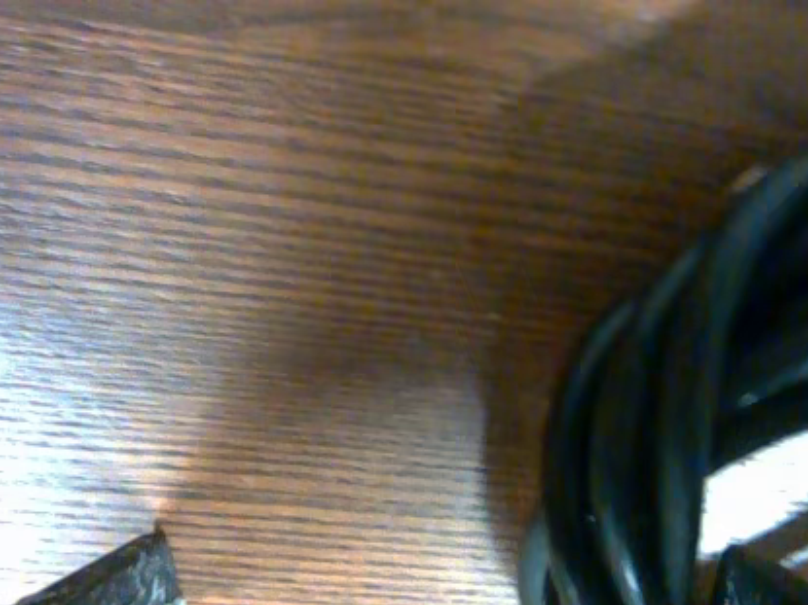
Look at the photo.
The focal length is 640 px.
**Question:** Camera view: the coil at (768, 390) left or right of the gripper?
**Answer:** Should be right.

